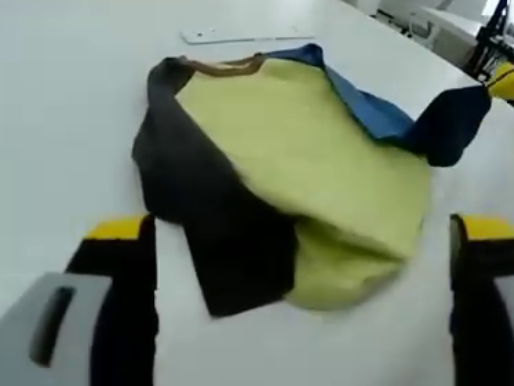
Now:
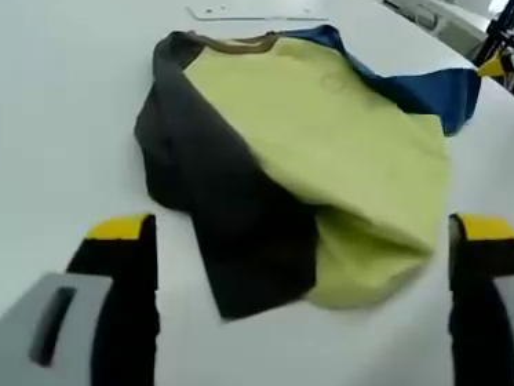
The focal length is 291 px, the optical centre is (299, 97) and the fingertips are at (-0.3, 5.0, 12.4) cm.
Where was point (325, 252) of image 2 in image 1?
[304, 258]
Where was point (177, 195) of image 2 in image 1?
[170, 207]
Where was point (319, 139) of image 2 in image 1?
[299, 155]
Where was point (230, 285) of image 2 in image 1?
[219, 287]
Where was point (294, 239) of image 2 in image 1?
[274, 245]
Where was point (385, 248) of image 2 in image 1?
[359, 255]
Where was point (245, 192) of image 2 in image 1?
[229, 204]
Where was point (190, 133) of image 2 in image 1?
[181, 153]
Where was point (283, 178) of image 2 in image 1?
[262, 191]
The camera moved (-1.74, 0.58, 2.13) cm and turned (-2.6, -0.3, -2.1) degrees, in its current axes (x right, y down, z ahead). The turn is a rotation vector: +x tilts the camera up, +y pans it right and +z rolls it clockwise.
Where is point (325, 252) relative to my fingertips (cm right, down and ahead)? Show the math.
Match in image 1: (304, 258)
Lens distortion: too large to triangulate
Estimated depth ~ 17.5 cm
Right of the camera ~ 1.8 cm
Down from the camera ~ 10.5 cm
Offset = (right, down, depth) - fingertips = (1.8, 10.5, 17.5) - (-0.3, 5.0, 12.4) = (2.1, 5.5, 5.1) cm
Is that point where the fingertips would close? no
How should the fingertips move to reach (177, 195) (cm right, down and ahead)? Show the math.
Match in image 1: (170, 207)
Lens distortion: too large to triangulate
Estimated depth ~ 17.5 cm
Right of the camera ~ -8.2 cm
Down from the camera ~ 6.6 cm
Offset = (right, down, depth) - fingertips = (-8.2, 6.6, 17.5) - (-0.3, 5.0, 12.4) = (-7.9, 1.6, 5.1) cm
Is that point where the fingertips would close? no
